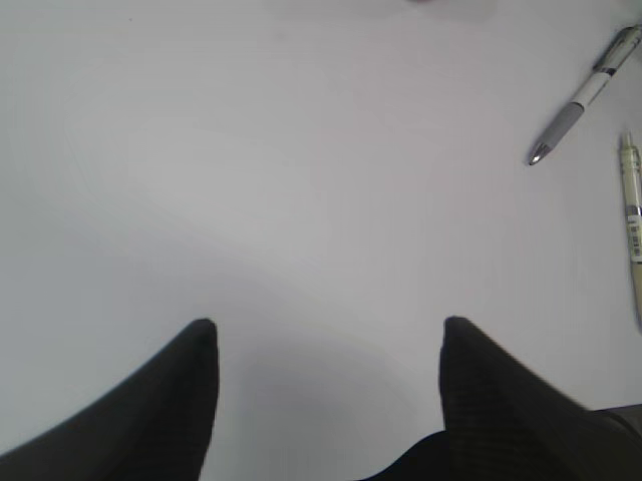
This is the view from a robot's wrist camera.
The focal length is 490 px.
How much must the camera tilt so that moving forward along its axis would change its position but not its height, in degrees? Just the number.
78
